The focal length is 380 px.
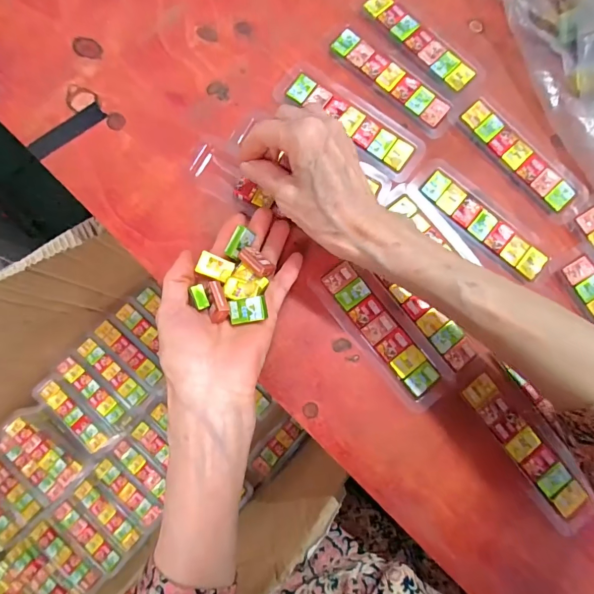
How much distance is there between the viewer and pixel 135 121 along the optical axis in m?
0.326

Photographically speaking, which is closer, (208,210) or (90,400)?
(208,210)

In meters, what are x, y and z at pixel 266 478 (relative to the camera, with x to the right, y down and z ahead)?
(-0.047, 0.277, 0.580)

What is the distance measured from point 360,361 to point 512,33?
13.25 inches

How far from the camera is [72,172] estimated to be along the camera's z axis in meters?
0.317

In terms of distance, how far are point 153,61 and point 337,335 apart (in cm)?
29.0

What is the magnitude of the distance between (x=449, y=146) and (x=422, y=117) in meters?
0.035

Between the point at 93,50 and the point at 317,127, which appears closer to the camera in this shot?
the point at 317,127

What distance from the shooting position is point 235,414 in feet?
0.754

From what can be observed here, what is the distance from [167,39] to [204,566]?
41.8 centimetres

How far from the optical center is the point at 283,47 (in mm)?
343

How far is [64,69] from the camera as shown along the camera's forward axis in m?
0.330

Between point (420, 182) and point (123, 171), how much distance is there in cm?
25.2

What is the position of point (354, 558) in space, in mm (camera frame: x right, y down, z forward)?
(55, 254, 368)

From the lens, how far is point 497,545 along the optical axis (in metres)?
0.284

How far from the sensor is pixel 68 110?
0.326 meters

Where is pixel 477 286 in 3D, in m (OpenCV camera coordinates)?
(0.105, -0.006, 0.221)

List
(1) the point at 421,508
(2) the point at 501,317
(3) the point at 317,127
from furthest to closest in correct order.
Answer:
1. (1) the point at 421,508
2. (3) the point at 317,127
3. (2) the point at 501,317

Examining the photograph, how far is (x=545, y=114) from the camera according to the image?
0.341m

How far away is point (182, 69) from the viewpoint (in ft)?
1.109

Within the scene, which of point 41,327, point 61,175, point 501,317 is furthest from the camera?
point 41,327

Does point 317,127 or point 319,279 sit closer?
point 317,127

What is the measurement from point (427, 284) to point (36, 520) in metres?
0.677
